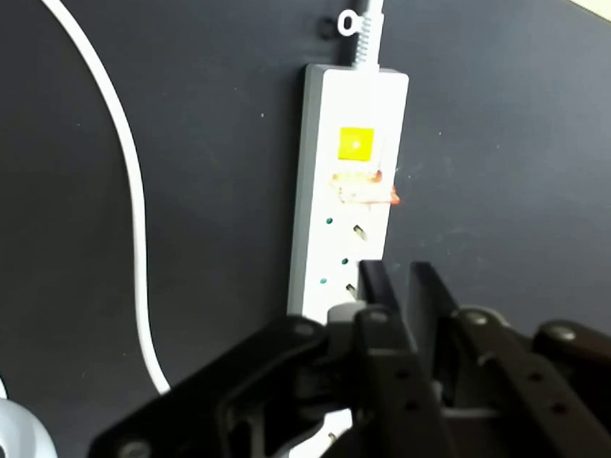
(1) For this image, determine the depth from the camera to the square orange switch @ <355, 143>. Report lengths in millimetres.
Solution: 306 mm
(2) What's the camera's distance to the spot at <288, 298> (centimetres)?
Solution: 36.8 cm
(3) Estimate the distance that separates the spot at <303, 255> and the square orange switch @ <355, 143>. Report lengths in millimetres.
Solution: 80 mm
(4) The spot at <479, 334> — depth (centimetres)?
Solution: 12.0 cm
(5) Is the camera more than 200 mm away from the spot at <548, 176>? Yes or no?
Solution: yes
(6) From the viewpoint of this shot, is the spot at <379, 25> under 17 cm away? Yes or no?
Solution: no
